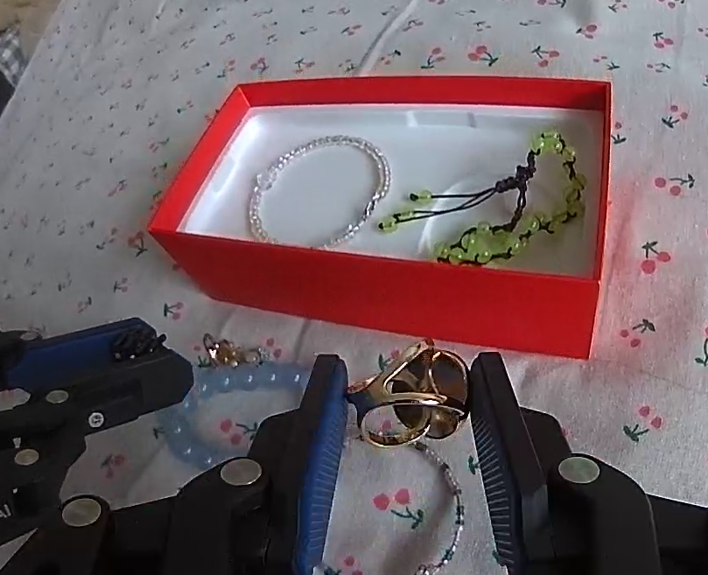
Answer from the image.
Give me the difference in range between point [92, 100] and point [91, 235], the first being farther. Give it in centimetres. ~12.2 centimetres.
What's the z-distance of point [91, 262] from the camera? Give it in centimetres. ~29.6 centimetres.
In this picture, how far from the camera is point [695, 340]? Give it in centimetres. ~16.9 centimetres.
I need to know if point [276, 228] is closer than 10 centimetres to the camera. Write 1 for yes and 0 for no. 0
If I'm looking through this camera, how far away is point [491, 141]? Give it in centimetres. ~20.9 centimetres.
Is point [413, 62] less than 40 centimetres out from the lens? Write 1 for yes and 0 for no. 1
